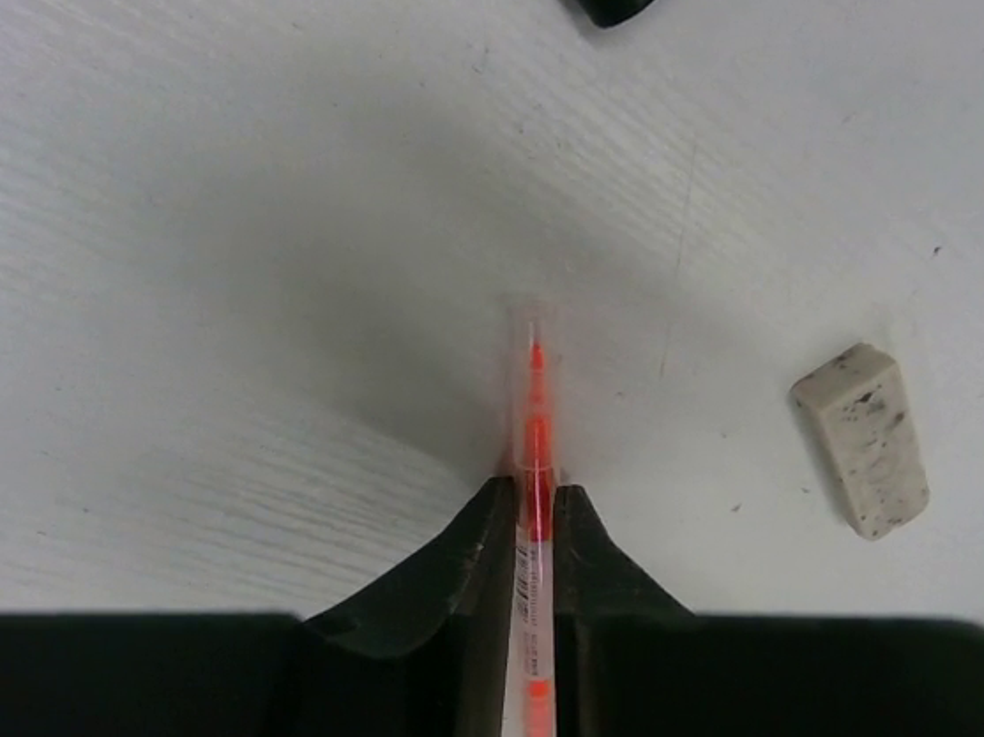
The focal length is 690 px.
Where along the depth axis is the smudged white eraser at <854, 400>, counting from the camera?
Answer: Around 15 centimeters
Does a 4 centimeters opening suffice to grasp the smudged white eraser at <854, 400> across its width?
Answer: Yes
